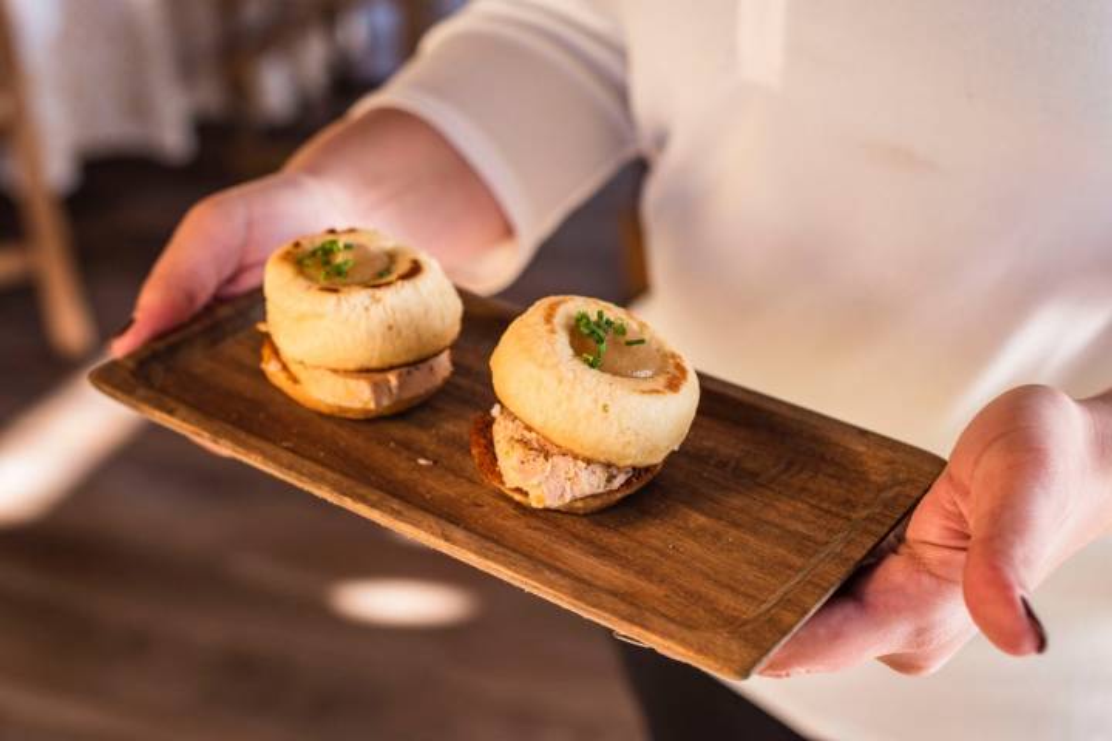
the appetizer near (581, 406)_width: 5.8 cm.
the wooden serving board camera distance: 53.2 cm.
